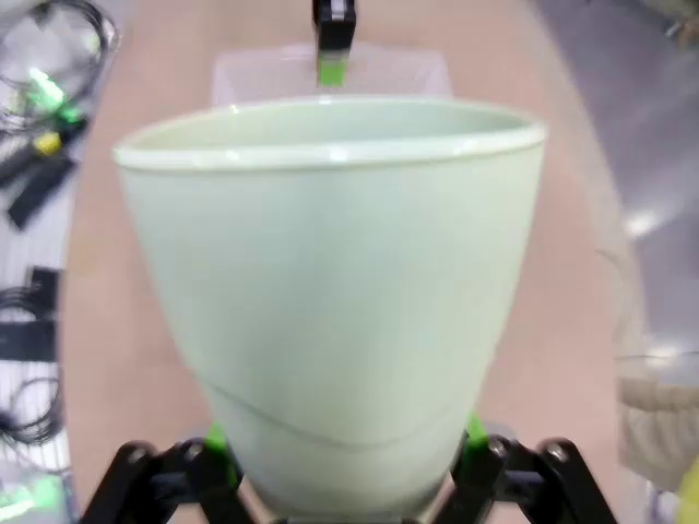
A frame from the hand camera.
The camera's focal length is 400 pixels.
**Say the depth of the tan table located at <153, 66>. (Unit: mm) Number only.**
412

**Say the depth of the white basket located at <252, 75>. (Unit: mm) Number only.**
333

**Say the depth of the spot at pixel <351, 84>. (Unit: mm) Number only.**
352

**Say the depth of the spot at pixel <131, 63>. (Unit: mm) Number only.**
411

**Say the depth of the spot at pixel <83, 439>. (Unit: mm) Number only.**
303

